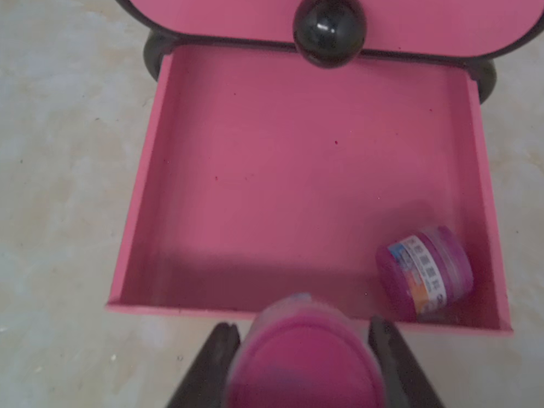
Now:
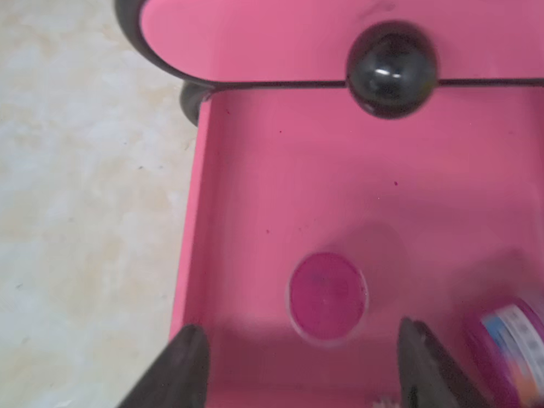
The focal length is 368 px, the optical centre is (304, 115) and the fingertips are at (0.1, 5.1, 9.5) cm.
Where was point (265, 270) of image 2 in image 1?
[212, 213]
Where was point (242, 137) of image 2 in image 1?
[199, 93]
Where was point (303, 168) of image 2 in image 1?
[251, 128]
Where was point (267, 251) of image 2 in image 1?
[215, 195]
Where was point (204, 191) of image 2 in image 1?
[160, 135]
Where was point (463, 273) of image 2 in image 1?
[378, 216]
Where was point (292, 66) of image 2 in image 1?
[249, 24]
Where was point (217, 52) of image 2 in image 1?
[184, 3]
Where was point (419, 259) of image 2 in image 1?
[344, 206]
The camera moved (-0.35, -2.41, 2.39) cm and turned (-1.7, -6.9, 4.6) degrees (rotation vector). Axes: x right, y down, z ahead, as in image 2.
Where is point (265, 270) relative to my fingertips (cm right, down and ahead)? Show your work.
Match in image 1: (212, 213)
Lens distortion: small
Corrected for the turn = (212, 213) rotated by (1.7, 6.9, -4.6) degrees = (266, 205)
Disparity in y = 205 - 270 = -65 px
Pixels from centre = 205 - 115 = 90 px
Depth = (focal length · move down - pixels from centre · move ahead) / disparity = (368 · (-2.41) - 90 · 2.39) / (-65) = (-886.88 - 215.1) / (-65) = -1101.98 / (-65) = 17.0 cm
Right of the camera ≈ -1.8 cm
Down from the camera ≈ 6.6 cm
Offset = (right, down, depth) - fingertips = (-1.8, 6.6, 17.0) - (0.1, 5.1, 9.5) = (-1.9, 1.5, 7.5) cm
If I closed now, would that point be between the fingertips? no
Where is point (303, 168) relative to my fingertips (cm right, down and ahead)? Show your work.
Match in image 1: (251, 128)
Lens distortion: small
Corrected for the turn = (251, 128) rotated by (1.7, 6.9, -4.6) degrees = (296, 119)
Disparity in y = 119 - 168 = -49 px
Pixels from centre = 119 - 115 = 4 px
Depth = (focal length · move down - pixels from centre · move ahead) / disparity = (368 · (-2.41) - 4 · 2.39) / (-49) = (-886.88 - 9.56) / (-49) = -896.44 / (-49) = 18.3 cm
Right of the camera = (x - centre x) · depth / focal length = (303 - 304) · 18.3 / 368 = 0.0 cm
Down from the camera = (y - centre y) · depth / focal length = (168 - 115) · 18.3 / 368 = 2.6 cm
Offset = (right, down, depth) - fingertips = (0.0, 2.6, 18.3) - (0.1, 5.1, 9.5) = (-0.1, -2.5, 8.8) cm
If I closed now, would that point be between the fingertips? no
